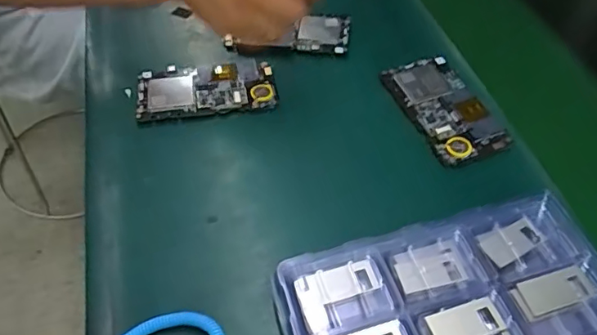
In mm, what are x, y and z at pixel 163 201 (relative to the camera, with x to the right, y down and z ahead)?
(-106, 26, 421)

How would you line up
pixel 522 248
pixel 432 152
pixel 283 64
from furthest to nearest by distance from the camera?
pixel 283 64
pixel 432 152
pixel 522 248

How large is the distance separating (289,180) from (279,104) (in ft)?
0.29

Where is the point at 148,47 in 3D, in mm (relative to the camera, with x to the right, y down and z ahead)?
(-149, -119, 535)

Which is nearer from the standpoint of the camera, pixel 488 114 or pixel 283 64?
pixel 488 114

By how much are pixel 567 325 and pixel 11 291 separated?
116.5cm

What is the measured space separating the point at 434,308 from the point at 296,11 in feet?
0.89

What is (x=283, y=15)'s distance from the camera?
0.46 meters

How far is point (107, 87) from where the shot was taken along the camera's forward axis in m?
0.51

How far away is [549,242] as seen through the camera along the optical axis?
36.1 centimetres

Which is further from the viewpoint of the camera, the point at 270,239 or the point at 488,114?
the point at 488,114

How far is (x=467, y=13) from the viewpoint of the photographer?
3.382 feet

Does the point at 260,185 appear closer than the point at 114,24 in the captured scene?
Yes

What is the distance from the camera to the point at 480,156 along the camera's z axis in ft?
1.47

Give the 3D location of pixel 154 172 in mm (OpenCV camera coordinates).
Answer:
(-117, 4, 441)

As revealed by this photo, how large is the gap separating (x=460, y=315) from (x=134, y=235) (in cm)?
23.7

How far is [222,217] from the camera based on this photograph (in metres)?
0.41

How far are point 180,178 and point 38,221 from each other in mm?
994

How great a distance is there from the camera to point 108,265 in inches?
15.34

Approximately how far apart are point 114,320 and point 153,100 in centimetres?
20.3

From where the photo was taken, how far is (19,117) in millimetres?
1404

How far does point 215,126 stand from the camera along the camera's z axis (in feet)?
1.55

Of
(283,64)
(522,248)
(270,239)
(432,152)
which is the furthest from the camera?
(283,64)
